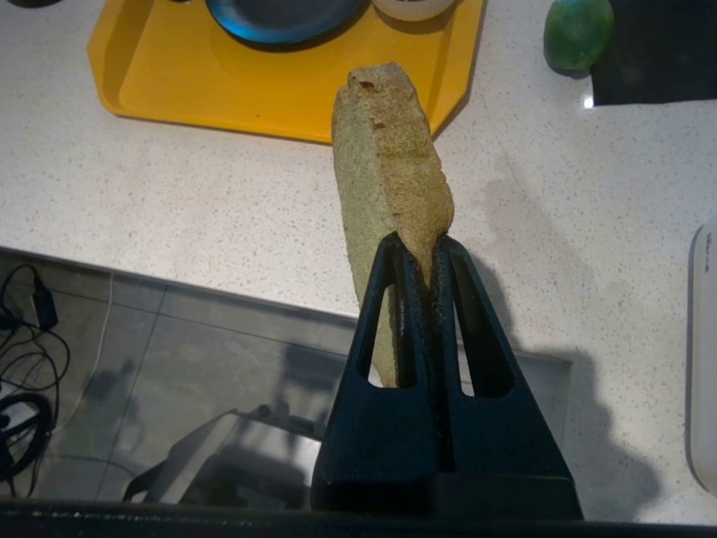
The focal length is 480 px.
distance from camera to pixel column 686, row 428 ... 39.2 cm
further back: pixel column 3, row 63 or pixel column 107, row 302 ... pixel column 107, row 302
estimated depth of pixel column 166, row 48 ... 57.0 cm
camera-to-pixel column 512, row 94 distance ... 49.5 cm
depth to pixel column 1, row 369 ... 139.8 cm
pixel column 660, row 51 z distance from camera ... 48.2 cm
